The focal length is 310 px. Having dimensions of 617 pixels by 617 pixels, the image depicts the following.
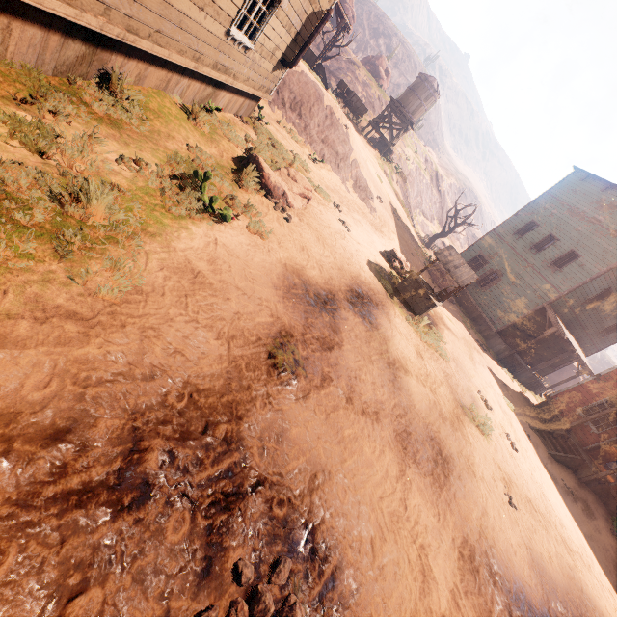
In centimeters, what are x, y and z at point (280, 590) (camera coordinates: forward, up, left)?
(247, -226, 23)

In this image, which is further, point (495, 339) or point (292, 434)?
point (495, 339)

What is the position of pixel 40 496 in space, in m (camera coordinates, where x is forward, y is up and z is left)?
(1.83, -1.12, 1.60)

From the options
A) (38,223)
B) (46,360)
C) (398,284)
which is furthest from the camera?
(398,284)

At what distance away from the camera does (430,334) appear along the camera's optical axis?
1084 cm

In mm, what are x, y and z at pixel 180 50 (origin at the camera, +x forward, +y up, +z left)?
(5785, 4836, 2395)

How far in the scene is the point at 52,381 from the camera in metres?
2.22

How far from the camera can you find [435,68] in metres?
78.9

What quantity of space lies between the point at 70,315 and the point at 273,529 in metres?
2.55

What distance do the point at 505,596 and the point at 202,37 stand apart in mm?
10757

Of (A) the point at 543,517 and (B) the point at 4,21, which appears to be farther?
(A) the point at 543,517

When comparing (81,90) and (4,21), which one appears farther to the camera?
(81,90)

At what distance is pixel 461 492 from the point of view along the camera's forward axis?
5.47 m

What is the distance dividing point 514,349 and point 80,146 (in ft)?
78.4

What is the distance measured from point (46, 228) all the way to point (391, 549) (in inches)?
196

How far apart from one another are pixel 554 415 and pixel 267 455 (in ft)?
65.0

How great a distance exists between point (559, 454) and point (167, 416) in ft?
53.6

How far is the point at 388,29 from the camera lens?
63.1 m

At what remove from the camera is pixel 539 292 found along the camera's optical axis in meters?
19.2

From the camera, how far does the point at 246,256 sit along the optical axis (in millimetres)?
5207

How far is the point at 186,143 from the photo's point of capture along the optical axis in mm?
6062

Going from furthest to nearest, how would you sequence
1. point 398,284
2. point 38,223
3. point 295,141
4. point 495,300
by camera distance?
1. point 495,300
2. point 295,141
3. point 398,284
4. point 38,223

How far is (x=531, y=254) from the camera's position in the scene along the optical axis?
20719 mm
